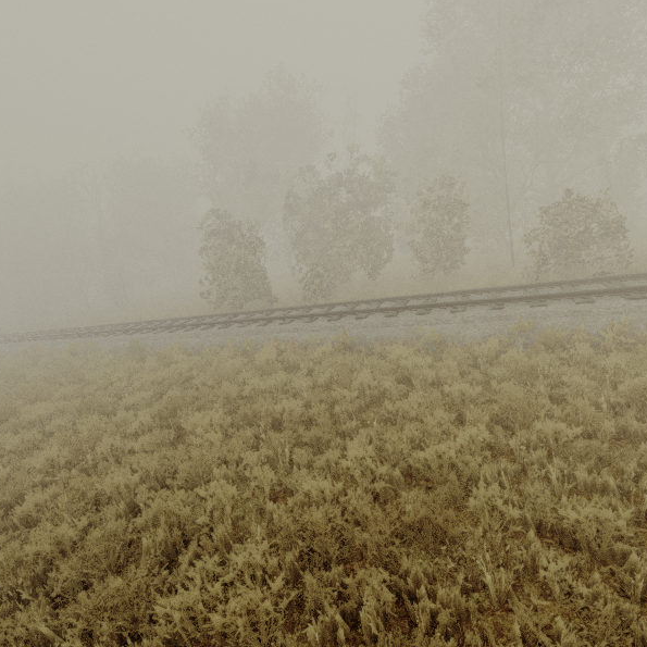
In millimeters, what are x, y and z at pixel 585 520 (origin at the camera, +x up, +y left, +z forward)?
(-1838, -2450, 3366)

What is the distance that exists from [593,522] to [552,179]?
23749mm

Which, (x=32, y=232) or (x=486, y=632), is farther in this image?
(x=32, y=232)

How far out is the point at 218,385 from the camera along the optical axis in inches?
346

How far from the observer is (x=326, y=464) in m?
5.17

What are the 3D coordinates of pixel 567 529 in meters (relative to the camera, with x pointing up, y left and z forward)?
(-2.07, -2.45, 3.62)

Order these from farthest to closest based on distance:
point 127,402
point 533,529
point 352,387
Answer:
point 127,402, point 352,387, point 533,529

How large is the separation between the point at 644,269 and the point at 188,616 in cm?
1462

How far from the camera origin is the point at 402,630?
125 inches

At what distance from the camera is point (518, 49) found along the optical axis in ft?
48.9

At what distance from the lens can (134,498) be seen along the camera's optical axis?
5426 millimetres

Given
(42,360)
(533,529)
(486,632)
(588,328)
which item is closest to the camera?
(486,632)

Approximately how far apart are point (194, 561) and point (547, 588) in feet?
11.4

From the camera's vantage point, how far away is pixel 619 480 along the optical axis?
4.10m

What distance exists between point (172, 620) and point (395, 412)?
4.12 metres

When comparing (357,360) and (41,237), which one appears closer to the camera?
(357,360)

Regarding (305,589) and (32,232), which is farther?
(32,232)

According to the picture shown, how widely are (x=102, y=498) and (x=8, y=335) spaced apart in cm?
2963

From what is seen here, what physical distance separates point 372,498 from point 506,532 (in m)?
1.48

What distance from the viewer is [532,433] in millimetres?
5090

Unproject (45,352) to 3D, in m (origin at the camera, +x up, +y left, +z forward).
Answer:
(-1.44, 13.77, 16.87)

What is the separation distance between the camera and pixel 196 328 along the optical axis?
15.1 meters
